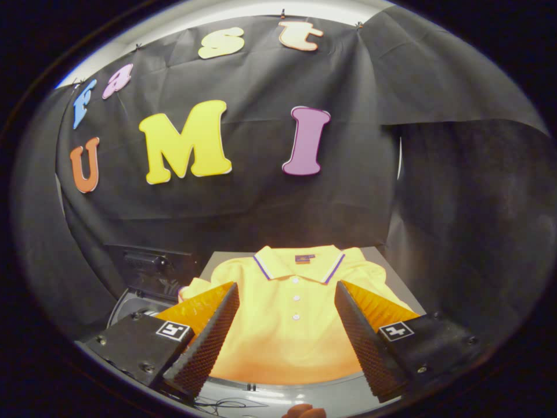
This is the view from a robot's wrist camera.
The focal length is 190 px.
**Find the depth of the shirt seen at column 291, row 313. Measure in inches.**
The depth is 8.0 inches.

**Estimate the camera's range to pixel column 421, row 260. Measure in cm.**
Pixel column 421, row 260 sits about 50.4 centimeters away.

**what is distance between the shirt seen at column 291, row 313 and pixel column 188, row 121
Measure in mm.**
It's about 693 millimeters.

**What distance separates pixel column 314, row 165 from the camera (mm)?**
Around 627 millimeters.

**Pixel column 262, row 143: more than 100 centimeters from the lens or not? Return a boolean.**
false

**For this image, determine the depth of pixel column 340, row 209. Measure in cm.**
Roughly 67.9 centimeters from the viewpoint.

